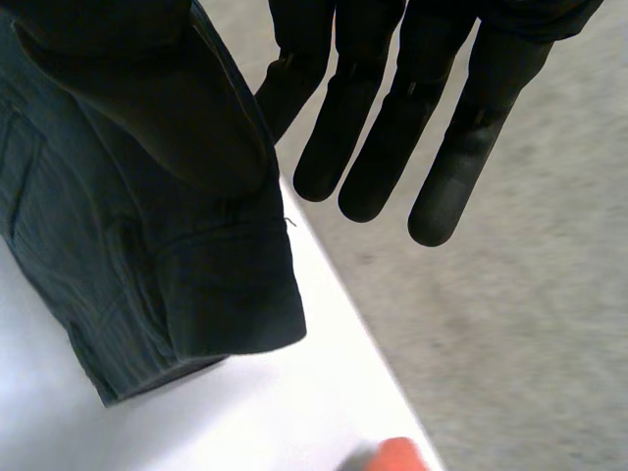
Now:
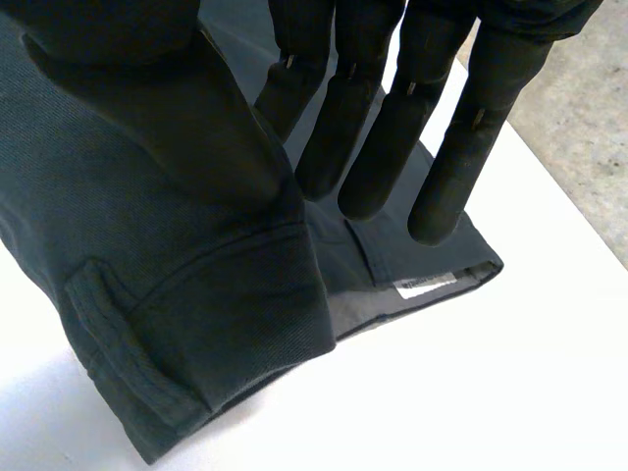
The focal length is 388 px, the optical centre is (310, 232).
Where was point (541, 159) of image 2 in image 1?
[323, 244]
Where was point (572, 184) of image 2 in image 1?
[342, 268]
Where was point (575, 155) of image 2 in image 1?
[345, 245]
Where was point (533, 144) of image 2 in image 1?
[318, 231]
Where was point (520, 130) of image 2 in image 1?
[311, 218]
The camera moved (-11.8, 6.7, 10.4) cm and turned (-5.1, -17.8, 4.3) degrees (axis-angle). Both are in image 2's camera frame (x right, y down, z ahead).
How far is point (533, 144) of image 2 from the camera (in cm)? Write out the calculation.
Match in image 1: (318, 231)
Lens distortion: small
Corrected for the turn = (318, 231) rotated by (5.1, 17.8, -4.3) degrees = (442, 190)
Shift in x = 442 - 533 = -91 px
Pixels from centre = 442 - 310 = 132 px
Depth = (focal length * move right - pixels from centre * move ahead) / shift = (388 * (-11.8) - 132 * 10.4) / (-91) = (-4578.4 - 1372.8) / (-91) = -5951.2 / (-91) = 65.4 cm
